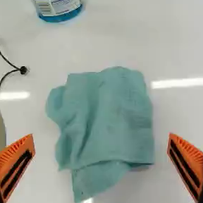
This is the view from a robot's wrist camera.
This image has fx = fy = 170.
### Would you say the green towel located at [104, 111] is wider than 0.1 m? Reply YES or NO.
YES

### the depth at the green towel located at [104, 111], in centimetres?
Its depth is about 27.8 cm.

